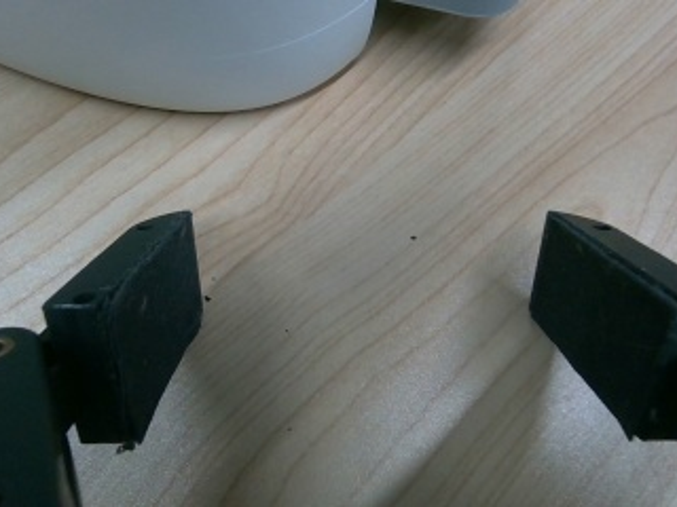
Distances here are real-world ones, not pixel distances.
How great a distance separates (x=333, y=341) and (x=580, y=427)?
0.177 ft

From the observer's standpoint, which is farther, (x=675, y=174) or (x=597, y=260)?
(x=675, y=174)

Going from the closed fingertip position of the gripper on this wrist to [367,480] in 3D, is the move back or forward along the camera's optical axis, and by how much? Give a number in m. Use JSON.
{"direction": "back", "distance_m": 0.022}

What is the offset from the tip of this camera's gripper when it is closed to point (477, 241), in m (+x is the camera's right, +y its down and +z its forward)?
(0.024, -0.005, 0.000)

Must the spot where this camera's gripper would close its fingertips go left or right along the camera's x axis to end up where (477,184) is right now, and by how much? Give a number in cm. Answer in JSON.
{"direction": "right", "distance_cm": 2.6}

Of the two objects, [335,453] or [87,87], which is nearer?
[335,453]

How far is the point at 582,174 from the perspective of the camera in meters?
0.12

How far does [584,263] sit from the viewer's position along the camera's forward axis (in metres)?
0.08

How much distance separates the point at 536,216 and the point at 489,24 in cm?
6.9

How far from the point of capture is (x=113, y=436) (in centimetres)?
6.6

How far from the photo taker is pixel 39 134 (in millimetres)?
124

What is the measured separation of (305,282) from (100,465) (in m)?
0.06

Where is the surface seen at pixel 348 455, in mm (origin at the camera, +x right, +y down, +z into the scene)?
(2, 40, 91)

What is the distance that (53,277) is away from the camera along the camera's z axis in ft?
0.35

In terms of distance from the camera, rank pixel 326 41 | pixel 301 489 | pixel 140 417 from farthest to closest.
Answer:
pixel 326 41 → pixel 301 489 → pixel 140 417

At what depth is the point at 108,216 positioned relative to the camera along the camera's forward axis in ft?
0.37

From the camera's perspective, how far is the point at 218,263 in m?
0.11

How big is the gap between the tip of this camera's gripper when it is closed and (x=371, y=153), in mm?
31

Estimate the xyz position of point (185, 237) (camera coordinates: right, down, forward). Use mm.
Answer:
(-28, -3, 85)

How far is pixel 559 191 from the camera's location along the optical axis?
0.12 meters

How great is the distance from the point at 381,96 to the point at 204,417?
96mm

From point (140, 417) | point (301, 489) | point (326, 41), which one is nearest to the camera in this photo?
point (140, 417)

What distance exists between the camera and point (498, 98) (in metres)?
0.13

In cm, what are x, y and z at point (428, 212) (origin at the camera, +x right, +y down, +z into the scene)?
(2.2, -1.0, 11.5)

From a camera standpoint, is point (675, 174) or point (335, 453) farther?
point (675, 174)

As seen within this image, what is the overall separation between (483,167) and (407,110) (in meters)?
0.03
